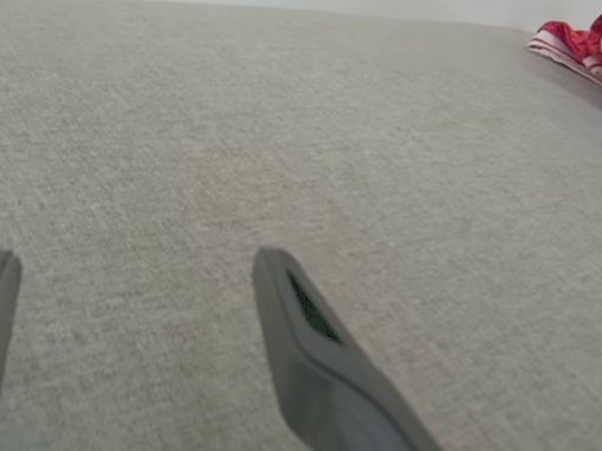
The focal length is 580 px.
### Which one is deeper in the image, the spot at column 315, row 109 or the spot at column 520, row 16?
The spot at column 520, row 16.

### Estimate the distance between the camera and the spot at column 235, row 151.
Approximately 0.186 metres.

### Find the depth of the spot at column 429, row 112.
Approximately 0.278 metres.

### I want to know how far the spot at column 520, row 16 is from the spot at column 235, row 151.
Approximately 0.863 metres.

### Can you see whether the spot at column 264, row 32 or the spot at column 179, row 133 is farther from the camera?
The spot at column 264, row 32.

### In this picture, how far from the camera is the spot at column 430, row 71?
Approximately 0.337 metres.

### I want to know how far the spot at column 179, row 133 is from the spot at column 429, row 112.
Approximately 0.135 metres.

